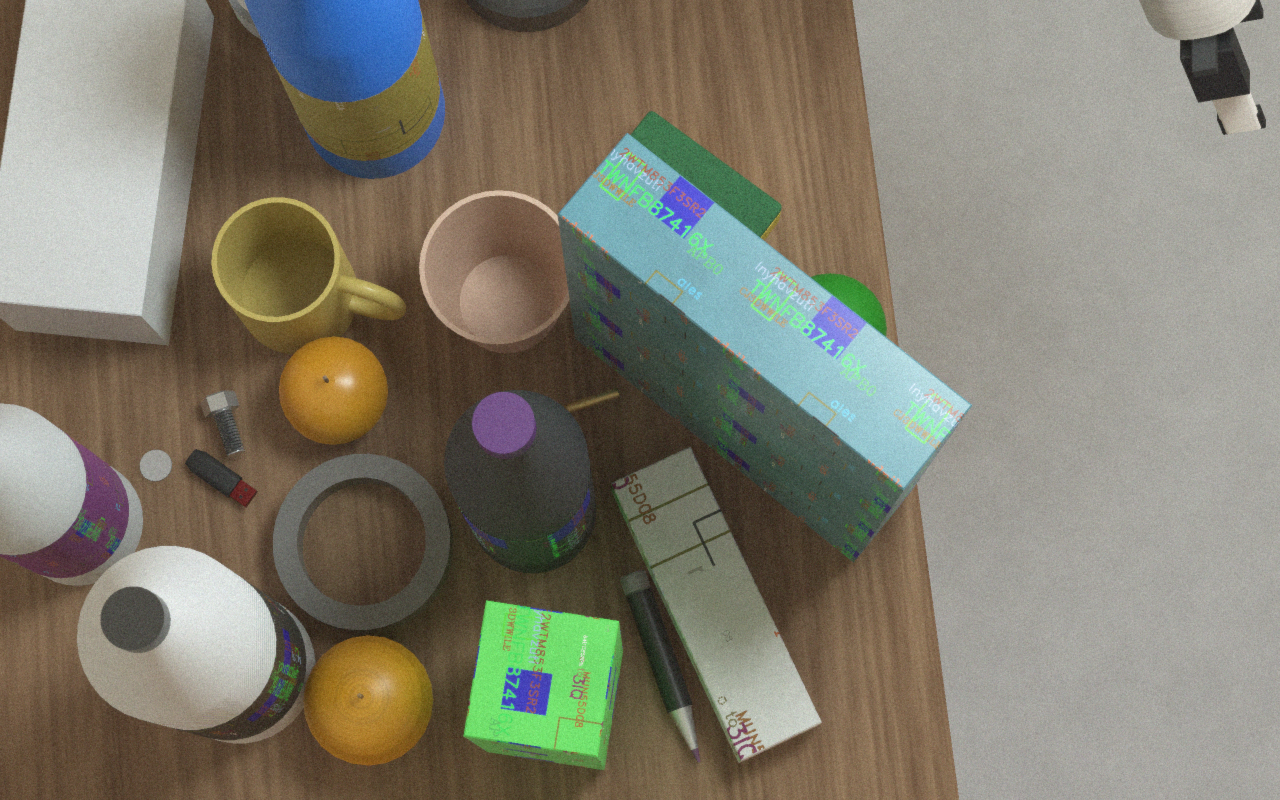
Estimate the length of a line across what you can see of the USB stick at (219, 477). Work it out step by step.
Physical size ≈ 4.5 cm
Endpoints: (190, 456), (251, 499)
Apparent size = √((251 - 190)² + (499 - 456)²) = 75 px
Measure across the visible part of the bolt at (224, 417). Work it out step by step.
Physical size ≈ 3.9 cm
Endpoints: (216, 392), (236, 455)
Apparent size = √((236 - 216)² + (455 - 392)²) = 66 px
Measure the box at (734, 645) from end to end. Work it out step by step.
Physical size ≈ 17.8 cm
Endpoints: (650, 465), (780, 743)
Apparent size = √((780 - 650)² + (743 - 465)²) = 307 px
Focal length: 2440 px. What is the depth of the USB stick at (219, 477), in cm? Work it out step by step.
Depth = focal length · physical size / apparent size = 2440 · 4.5 / 75 = 146.4 cm
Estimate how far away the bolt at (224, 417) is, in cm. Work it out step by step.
Depth = focal length · physical size / apparent size = 2440 · 3.9 / 66 = 144.2 cm
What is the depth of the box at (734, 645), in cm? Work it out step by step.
Depth = focal length · physical size / apparent size = 2440 · 17.8 / 307 = 141.5 cm
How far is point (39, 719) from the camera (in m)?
1.444
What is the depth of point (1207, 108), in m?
2.246
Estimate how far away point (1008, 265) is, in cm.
222.0
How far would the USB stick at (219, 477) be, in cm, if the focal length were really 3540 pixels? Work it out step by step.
Depth = focal length · physical size / apparent size = 3540 · 4.5 / 75 = 212.4 cm
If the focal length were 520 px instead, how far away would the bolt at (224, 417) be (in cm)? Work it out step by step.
Depth = focal length · physical size / apparent size = 520 · 3.9 / 66 = 30.7 cm
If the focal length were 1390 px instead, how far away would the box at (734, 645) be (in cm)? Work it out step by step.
Depth = focal length · physical size / apparent size = 1390 · 17.8 / 307 = 80.6 cm
